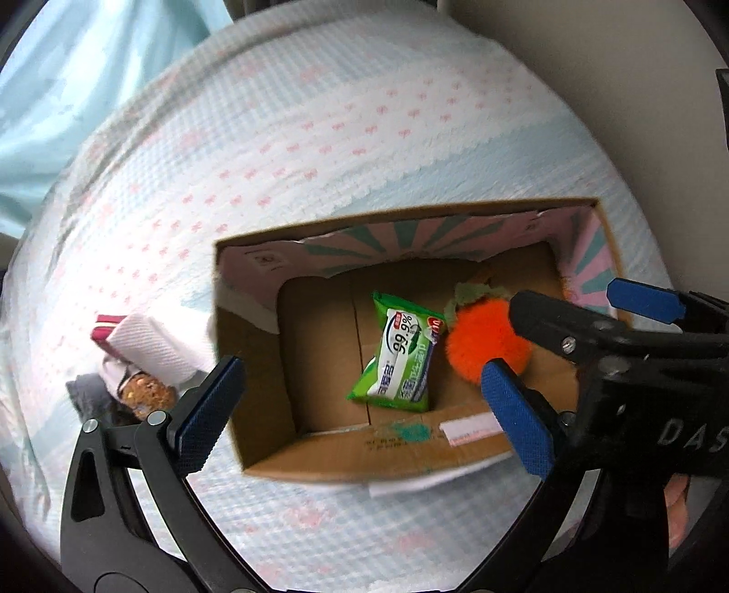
pixel <335, 390> depth (from camera): 251mm
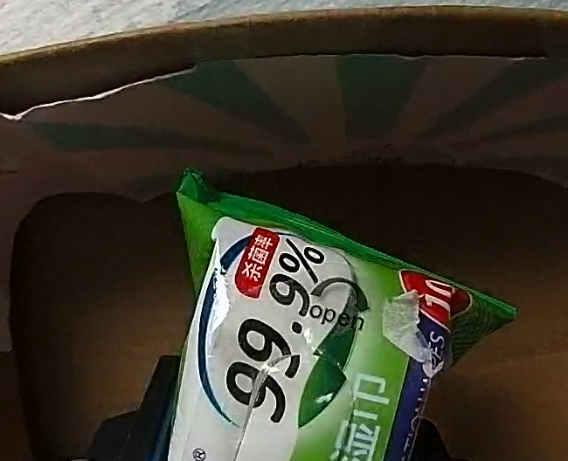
pixel <120, 90> depth (from camera): 108mm
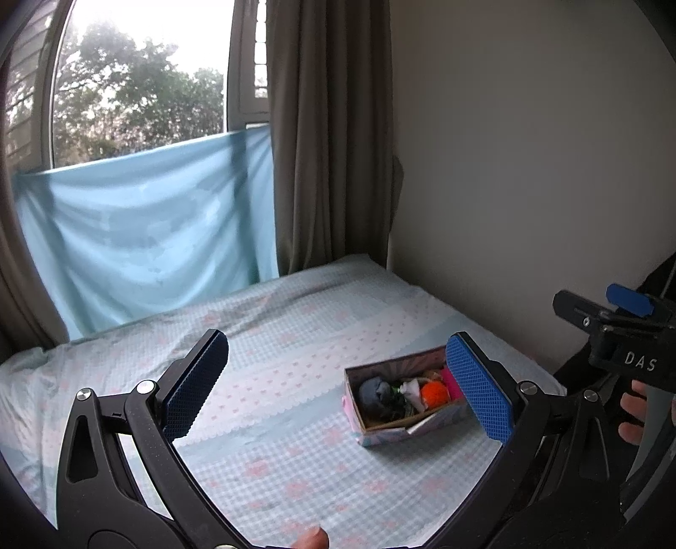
pixel <456, 129> depth (from camera): 796mm
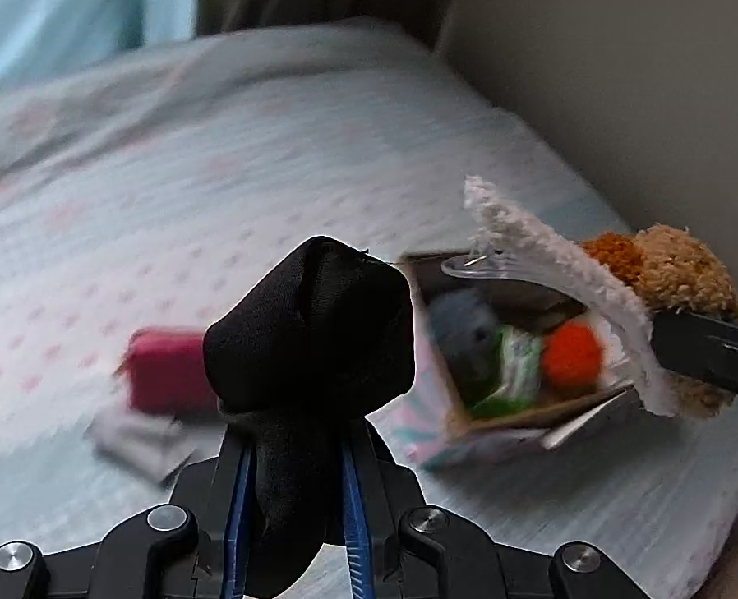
pixel <3, 518> depth (from camera): 314mm
